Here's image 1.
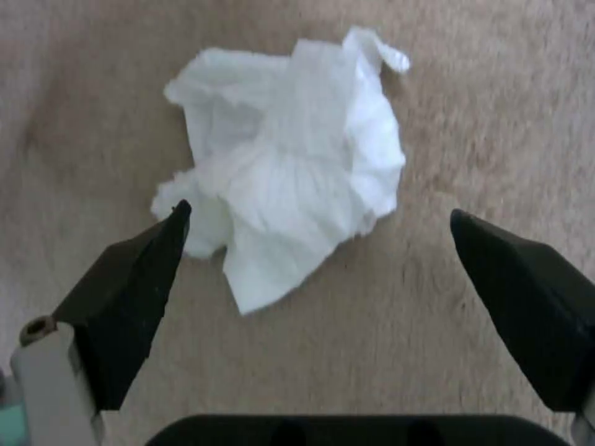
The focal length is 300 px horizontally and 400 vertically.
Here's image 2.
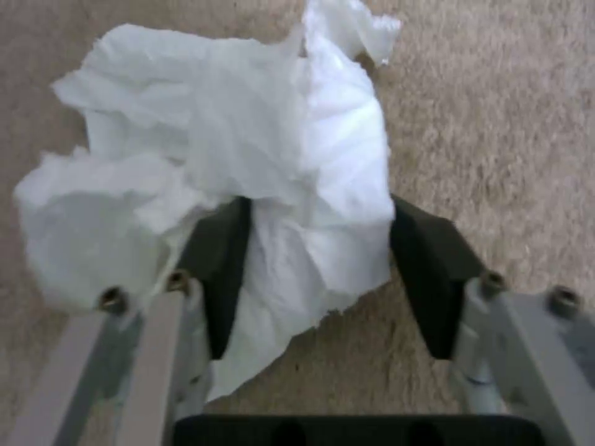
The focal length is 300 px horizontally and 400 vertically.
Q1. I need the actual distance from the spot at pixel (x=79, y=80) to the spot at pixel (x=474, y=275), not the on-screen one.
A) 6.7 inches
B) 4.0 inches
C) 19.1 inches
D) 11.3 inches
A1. A) 6.7 inches

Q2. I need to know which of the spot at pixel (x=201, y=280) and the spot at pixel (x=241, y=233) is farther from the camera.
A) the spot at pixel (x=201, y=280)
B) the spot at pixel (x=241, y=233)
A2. B) the spot at pixel (x=241, y=233)

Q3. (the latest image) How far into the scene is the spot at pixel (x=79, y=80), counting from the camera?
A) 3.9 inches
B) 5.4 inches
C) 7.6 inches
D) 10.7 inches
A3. B) 5.4 inches

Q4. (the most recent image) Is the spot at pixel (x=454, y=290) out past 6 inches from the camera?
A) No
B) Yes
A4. A) No

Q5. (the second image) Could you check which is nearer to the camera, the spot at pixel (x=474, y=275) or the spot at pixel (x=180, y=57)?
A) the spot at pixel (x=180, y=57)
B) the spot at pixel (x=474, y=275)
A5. B) the spot at pixel (x=474, y=275)

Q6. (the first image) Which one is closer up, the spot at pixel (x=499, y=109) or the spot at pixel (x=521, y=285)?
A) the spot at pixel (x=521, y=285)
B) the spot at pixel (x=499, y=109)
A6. A) the spot at pixel (x=521, y=285)

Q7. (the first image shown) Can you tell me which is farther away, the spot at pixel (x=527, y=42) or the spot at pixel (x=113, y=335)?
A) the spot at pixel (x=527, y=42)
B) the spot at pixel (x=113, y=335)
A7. A) the spot at pixel (x=527, y=42)

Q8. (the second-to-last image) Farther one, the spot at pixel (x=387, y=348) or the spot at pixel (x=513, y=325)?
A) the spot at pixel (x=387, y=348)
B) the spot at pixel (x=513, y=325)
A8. A) the spot at pixel (x=387, y=348)

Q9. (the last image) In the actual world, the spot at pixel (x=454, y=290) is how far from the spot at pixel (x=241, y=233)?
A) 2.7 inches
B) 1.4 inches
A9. A) 2.7 inches

